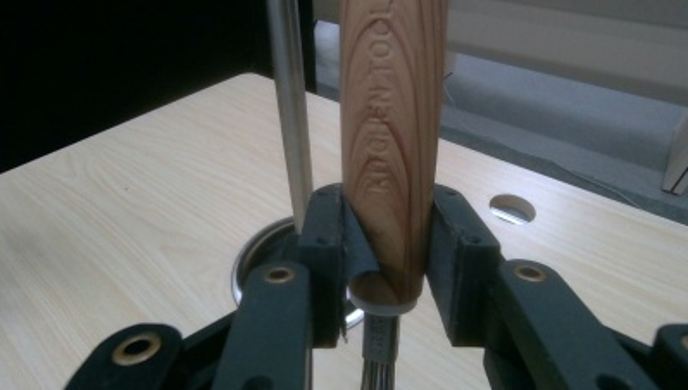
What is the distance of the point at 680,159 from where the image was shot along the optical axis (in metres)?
1.577

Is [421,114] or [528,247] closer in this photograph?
[421,114]

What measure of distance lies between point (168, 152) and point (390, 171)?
48.1cm

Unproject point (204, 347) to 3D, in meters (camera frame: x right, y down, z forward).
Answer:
(-0.024, 0.026, 0.065)

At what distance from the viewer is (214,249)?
37.8cm

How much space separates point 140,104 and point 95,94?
0.436ft

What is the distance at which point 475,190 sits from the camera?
0.441 metres

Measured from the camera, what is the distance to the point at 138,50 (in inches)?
42.99

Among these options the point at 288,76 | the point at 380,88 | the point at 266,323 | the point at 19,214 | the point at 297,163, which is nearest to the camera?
the point at 266,323

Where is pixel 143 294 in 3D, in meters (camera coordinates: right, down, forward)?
(-0.180, 0.090, 0.341)

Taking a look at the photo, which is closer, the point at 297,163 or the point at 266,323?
the point at 266,323

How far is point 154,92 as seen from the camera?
1.176m

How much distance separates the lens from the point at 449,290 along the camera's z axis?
8.0 cm

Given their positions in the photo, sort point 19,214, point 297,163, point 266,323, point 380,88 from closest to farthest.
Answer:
point 266,323
point 380,88
point 297,163
point 19,214

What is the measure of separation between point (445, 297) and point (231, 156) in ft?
1.473

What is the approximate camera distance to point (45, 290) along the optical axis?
34.5cm

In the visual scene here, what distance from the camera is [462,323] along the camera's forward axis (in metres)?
0.079

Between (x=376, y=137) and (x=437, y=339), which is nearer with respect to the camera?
(x=376, y=137)

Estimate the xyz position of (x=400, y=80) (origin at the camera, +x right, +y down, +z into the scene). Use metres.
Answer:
(0.012, -0.025, 0.080)

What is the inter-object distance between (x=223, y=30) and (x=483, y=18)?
106.4 centimetres

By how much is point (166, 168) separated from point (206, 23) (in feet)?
3.209

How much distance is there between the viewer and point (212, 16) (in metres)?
1.263

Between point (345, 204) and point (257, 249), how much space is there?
28.8 centimetres
